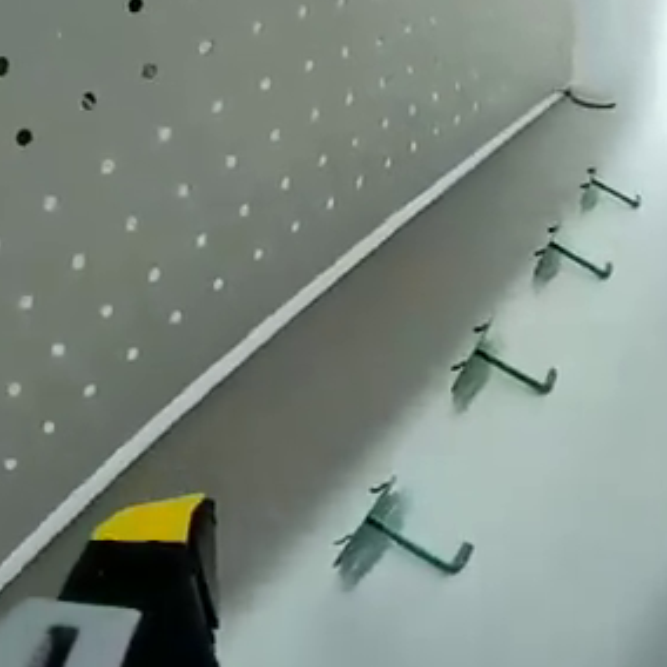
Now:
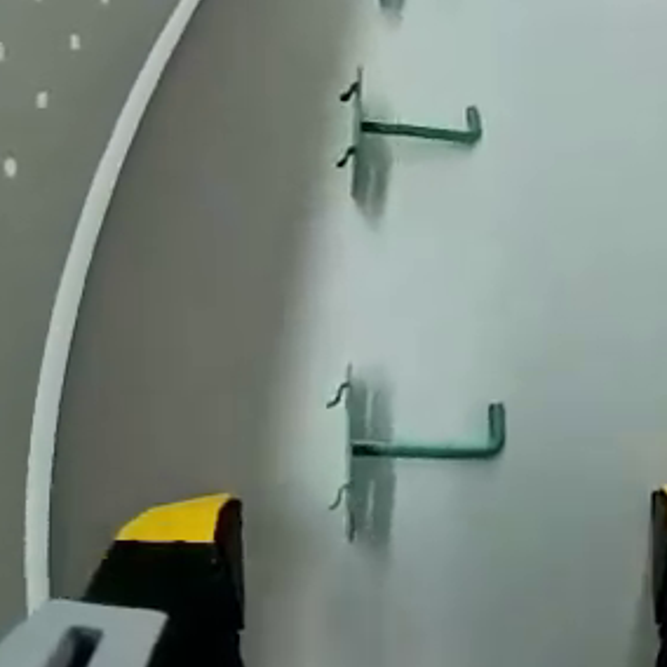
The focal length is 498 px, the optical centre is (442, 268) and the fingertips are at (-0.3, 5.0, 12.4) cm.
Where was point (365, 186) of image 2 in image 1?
[463, 389]
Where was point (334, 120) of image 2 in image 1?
[464, 340]
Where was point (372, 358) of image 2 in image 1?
[409, 483]
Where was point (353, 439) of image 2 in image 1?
[371, 514]
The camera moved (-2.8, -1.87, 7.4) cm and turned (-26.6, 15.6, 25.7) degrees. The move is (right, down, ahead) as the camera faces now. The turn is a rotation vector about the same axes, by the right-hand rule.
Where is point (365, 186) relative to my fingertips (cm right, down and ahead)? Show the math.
In image 1: (463, 389)
Lens distortion: too large to triangulate
Depth by eye ≈ 15.5 cm
Right of the camera = (x - centre x) × depth / focal length = (365 - 442) × 15.5 / 498 = -2.4 cm
Down from the camera = (y - centre y) × depth / focal length = (186 - 268) × 15.5 / 498 = -2.6 cm
Offset = (right, down, depth) - fingertips = (-2.4, -2.6, 15.5) - (-0.3, 5.0, 12.4) = (-2.1, -7.6, 3.1) cm
Between the fingers? no
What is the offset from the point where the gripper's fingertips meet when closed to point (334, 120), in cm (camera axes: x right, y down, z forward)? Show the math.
In image 1: (464, 340)
Lens distortion: too large to triangulate
Depth by eye ≈ 16.5 cm
Right of the camera ≈ -3.7 cm
Down from the camera ≈ -5.1 cm
Offset = (right, down, depth) - fingertips = (-3.7, -5.1, 16.5) - (-0.3, 5.0, 12.4) = (-3.4, -10.1, 4.1) cm
Between the fingers? no
